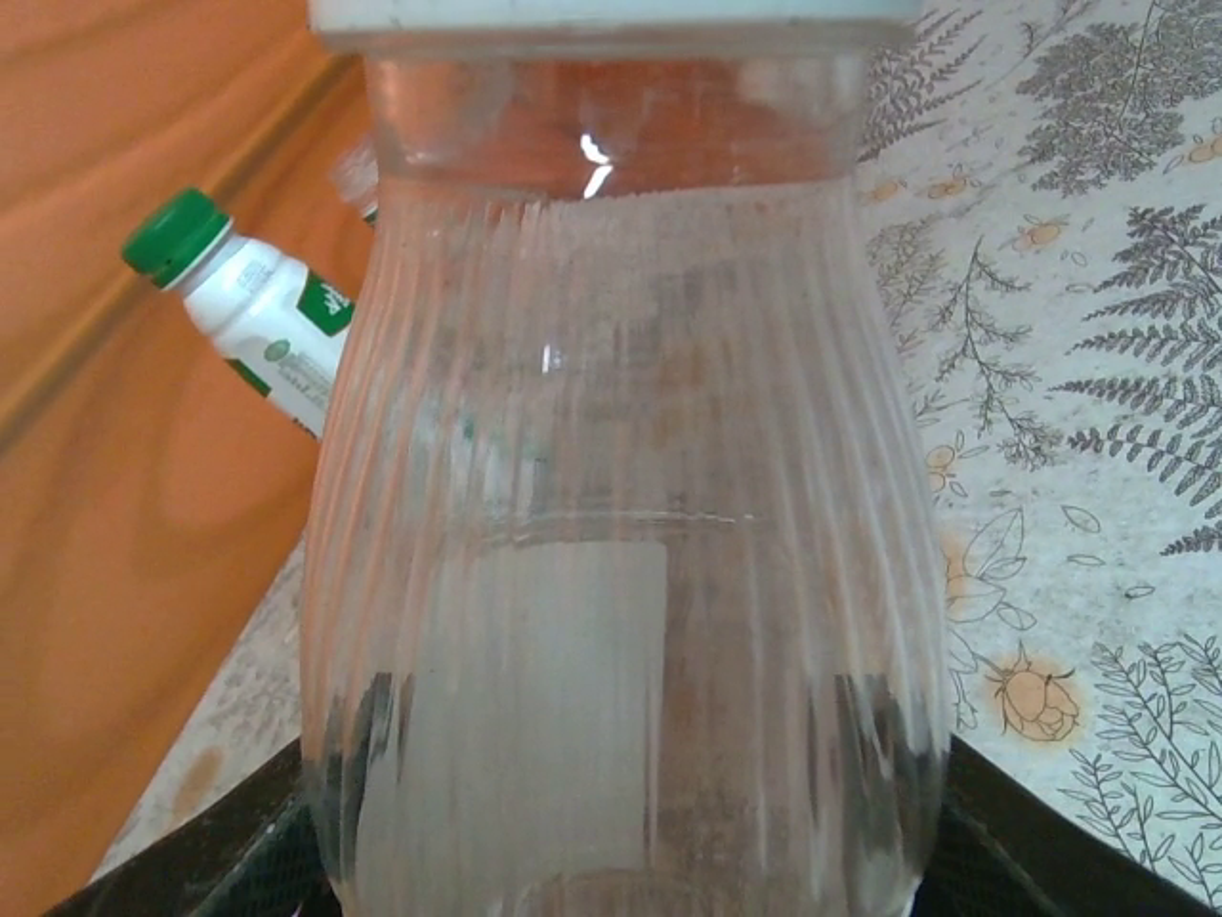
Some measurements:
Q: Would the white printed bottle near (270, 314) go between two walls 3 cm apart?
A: No
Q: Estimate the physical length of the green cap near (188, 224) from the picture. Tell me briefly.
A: Roughly 3.9 cm.
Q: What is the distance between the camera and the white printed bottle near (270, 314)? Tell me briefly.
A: Roughly 29.8 cm.
